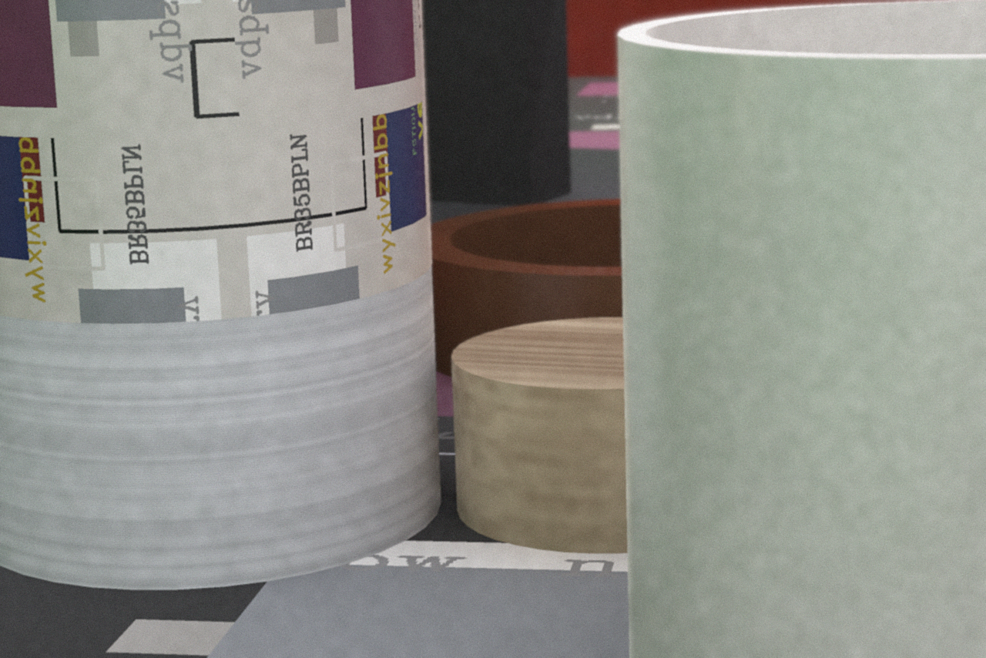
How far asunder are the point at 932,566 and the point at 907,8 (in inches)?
3.57

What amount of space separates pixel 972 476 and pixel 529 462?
117mm

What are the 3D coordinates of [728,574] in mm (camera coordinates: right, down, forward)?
(25, 26, 214)

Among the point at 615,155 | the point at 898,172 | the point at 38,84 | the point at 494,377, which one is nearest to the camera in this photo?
the point at 898,172

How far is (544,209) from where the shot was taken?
47.1 cm

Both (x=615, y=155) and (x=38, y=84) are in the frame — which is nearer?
(x=38, y=84)

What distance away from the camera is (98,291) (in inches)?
11.34

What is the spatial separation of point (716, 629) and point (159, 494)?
0.346ft

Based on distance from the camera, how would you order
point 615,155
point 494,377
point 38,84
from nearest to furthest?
point 38,84
point 494,377
point 615,155

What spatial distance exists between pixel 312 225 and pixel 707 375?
96mm

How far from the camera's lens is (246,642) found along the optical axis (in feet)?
0.904

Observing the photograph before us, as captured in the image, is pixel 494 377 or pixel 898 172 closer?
pixel 898 172

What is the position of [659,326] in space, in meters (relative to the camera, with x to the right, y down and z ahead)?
(0.018, 0.000, 0.219)

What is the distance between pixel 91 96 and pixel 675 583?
0.372 feet

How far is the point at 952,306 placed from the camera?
19.5 centimetres

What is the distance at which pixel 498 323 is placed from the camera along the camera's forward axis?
0.403 metres

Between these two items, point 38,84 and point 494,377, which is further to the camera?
point 494,377

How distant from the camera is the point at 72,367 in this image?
0.958 ft

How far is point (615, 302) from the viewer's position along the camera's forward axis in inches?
15.49

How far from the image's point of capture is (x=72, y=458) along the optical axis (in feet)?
0.969

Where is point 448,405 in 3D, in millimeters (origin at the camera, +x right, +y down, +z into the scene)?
(-9, 15, 395)

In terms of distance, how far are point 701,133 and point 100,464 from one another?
0.406 ft

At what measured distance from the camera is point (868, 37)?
26.3cm
